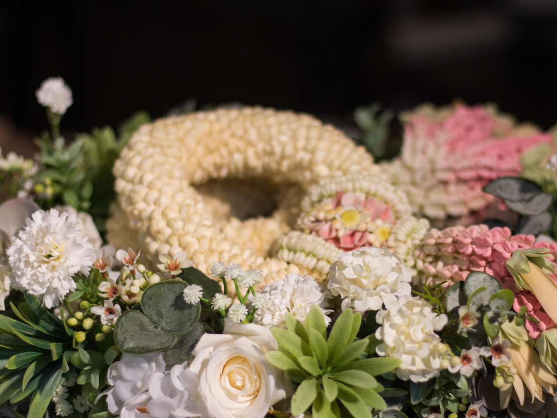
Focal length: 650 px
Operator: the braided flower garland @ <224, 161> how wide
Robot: 12.0 cm
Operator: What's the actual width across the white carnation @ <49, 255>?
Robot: 5.0 cm
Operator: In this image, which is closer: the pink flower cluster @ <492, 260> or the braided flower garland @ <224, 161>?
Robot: the pink flower cluster
